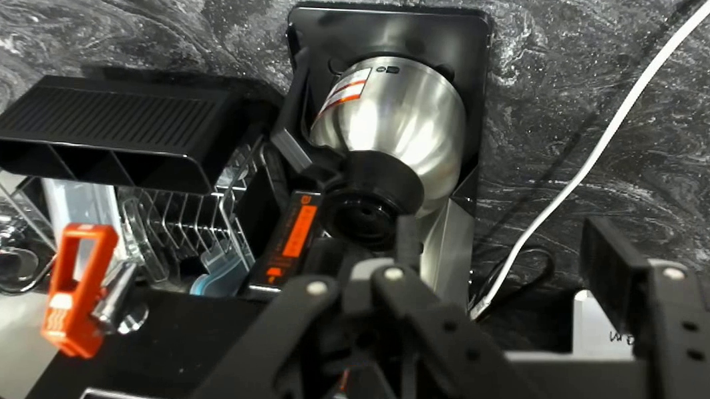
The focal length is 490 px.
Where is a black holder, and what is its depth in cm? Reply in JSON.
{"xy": [105, 130], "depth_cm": 52.9}
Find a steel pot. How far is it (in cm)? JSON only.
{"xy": [405, 110], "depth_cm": 49.6}
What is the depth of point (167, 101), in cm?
56.1
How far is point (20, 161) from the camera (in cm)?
57.3
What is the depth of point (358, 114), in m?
0.485
